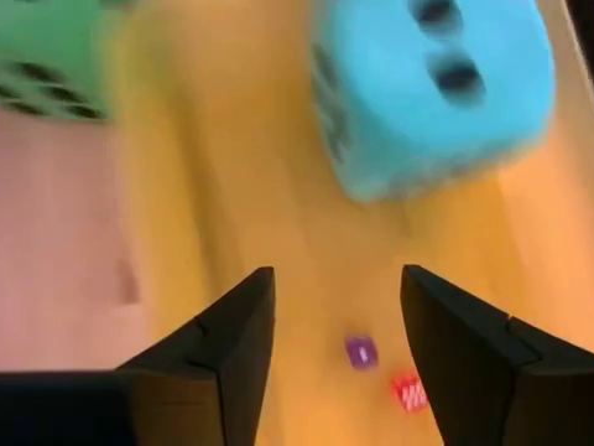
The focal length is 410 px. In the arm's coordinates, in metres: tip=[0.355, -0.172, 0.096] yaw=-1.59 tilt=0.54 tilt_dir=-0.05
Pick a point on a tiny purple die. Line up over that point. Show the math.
Tiny purple die: at (361, 348)
Going straight down, the gripper lands at: (325, 295)
Error right in the picture ≈ 0.019 m
Error up in the picture ≈ -0.027 m
Picture right, in the arm's axes = (cos(yaw), sin(yaw)) = (cos(-1.59), sin(-1.59)) = (-0.019, -1.000)
Picture up, in the arm's axes = (-sin(yaw), cos(yaw)) = (1.000, -0.019)
Move = error right * picture right + error up * picture up = 0.019 * (-0.019, -1.000) + (-0.027) * (1.000, -0.019) = (-0.027, -0.018) m
New position = tip + move = (0.355, -0.172) + (-0.027, -0.018) = (0.328, -0.190) m
Distance to move = sqrt((-0.027)^2 + (-0.018)^2) = 0.032 m
Lined up to begin with (within 0.02 m)? 0.032 >= 0.02, so no
